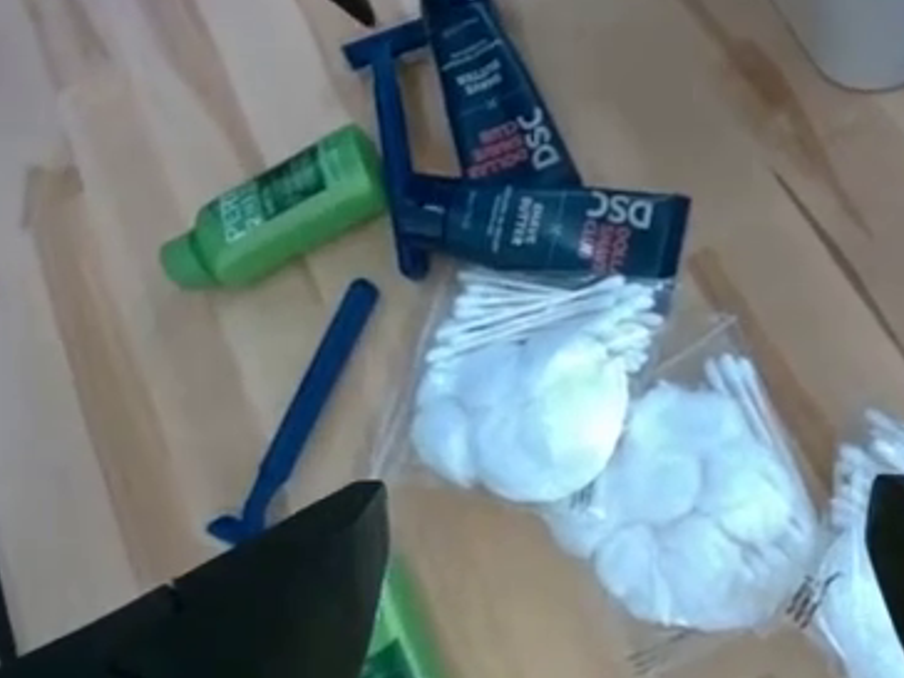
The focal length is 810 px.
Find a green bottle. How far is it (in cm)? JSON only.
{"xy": [316, 194], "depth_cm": 31.6}
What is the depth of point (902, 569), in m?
0.109
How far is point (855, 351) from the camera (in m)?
0.269
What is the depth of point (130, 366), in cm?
35.5
